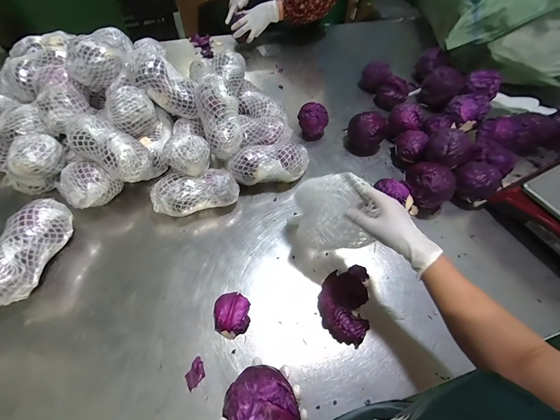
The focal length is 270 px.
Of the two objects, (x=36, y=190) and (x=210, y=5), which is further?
(x=210, y=5)

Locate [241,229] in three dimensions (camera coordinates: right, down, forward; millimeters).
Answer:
(-88, 44, 618)

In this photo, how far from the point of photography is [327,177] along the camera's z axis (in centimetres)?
49.2

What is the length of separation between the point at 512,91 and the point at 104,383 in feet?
5.17

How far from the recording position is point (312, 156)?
0.74 m

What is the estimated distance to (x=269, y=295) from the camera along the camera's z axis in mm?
534

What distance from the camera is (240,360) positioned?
0.47 metres

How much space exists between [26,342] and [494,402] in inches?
26.89

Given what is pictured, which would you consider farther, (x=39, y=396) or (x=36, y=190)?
(x=36, y=190)

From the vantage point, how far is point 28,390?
17.14 inches

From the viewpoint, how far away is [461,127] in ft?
2.58

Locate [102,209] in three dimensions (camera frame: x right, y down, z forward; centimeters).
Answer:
(-41.8, 0.0, 63.4)

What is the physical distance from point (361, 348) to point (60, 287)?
0.59 m

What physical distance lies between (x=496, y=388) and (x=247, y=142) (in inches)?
24.25

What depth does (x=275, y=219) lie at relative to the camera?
62.9 cm

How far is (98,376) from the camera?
1.461ft

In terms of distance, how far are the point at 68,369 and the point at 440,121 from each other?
3.180 feet

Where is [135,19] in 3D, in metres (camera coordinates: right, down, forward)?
(-1.051, -1.382, 1.948)

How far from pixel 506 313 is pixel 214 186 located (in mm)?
525

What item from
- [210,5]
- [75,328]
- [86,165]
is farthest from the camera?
[210,5]

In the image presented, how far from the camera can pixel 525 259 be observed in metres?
0.59

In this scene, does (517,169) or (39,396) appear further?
(517,169)

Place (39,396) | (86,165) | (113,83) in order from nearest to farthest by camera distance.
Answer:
(39,396), (86,165), (113,83)
